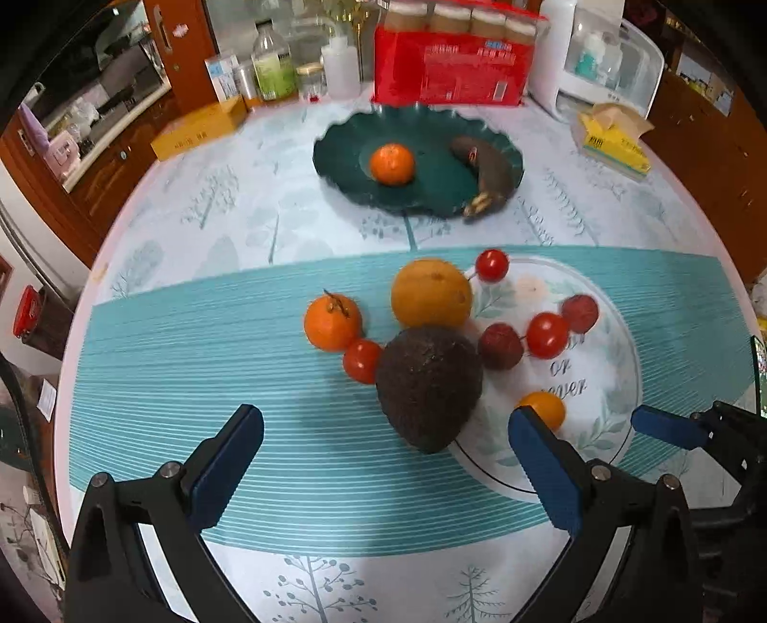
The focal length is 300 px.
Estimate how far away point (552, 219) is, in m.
0.266
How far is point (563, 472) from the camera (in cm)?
6.5
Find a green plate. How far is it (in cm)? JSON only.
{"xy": [344, 144], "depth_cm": 31.1}
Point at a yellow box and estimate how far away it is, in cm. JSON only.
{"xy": [198, 127], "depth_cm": 36.1}
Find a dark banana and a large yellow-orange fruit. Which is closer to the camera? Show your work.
Dark banana: at (485, 172), depth ~ 22.7 cm
Large yellow-orange fruit: at (430, 294), depth ~ 17.2 cm
Compare the depths: 17.2 < 22.7
Closer: large yellow-orange fruit
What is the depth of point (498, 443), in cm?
17.6
